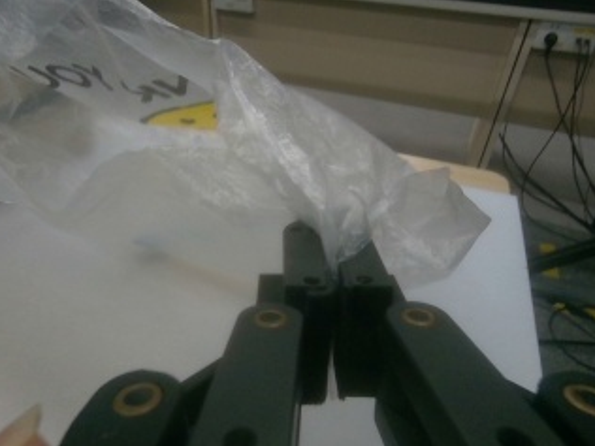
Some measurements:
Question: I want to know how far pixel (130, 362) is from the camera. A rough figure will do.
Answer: 10 inches.

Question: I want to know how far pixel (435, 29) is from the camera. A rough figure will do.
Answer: 57 inches.

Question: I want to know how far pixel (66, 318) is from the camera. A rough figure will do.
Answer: 11 inches.

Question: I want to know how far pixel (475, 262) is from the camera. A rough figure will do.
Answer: 14 inches.

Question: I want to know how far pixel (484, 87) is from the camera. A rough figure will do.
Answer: 60 inches.

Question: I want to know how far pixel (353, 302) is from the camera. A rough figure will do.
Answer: 3 inches.

